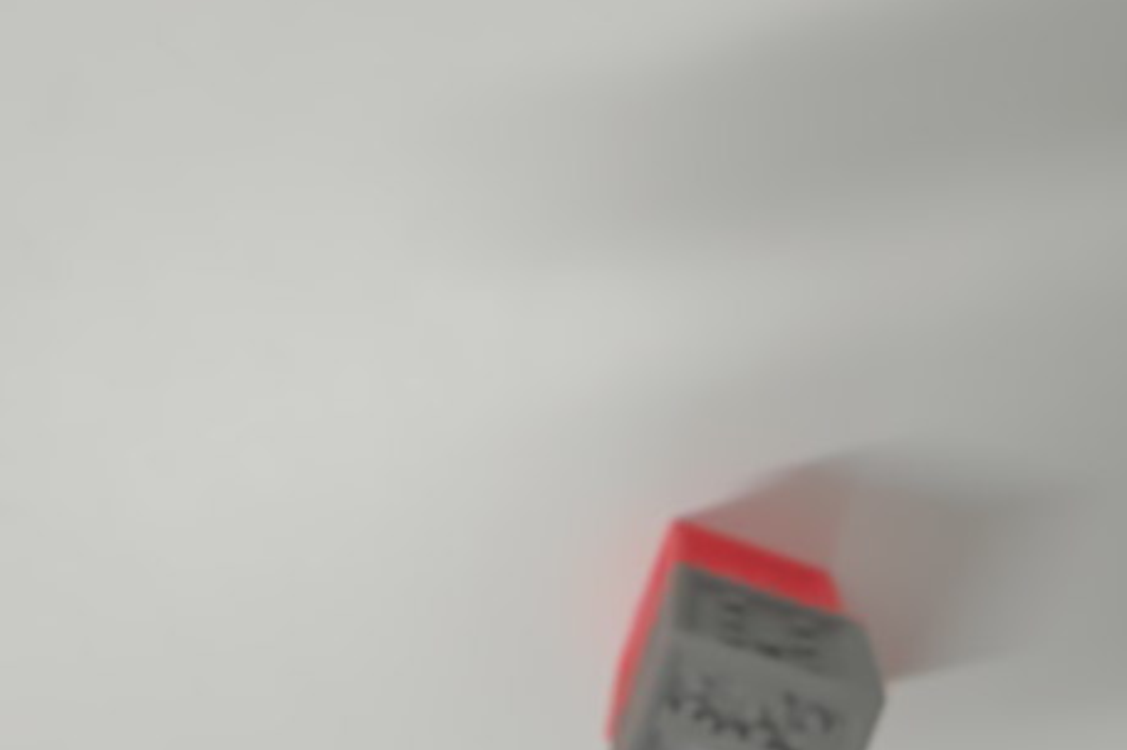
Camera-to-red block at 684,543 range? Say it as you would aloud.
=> fifteen inches
